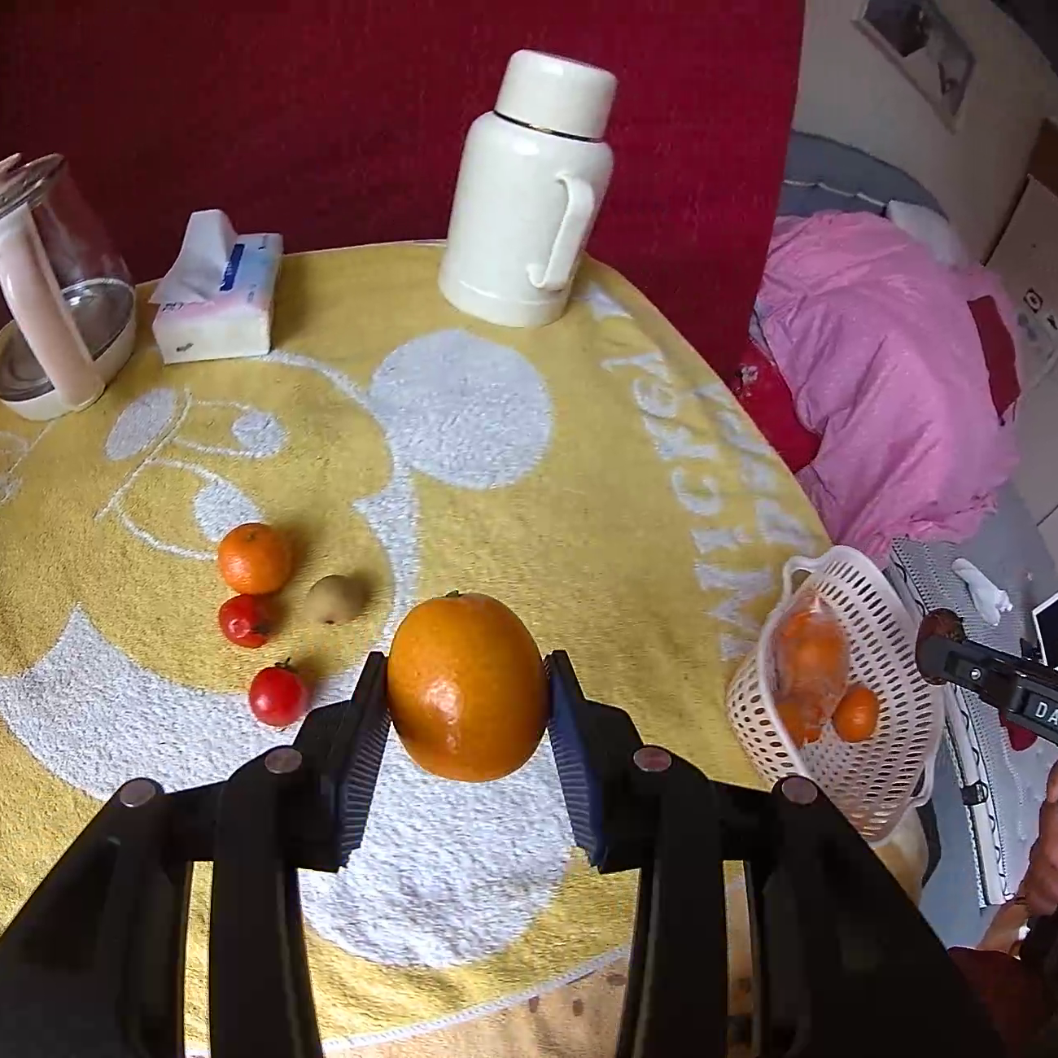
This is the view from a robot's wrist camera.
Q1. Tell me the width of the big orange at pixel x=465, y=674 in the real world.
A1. 3.5 cm.

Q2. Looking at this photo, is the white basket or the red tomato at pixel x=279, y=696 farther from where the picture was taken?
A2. The white basket.

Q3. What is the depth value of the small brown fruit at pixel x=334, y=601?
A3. 24.7 cm.

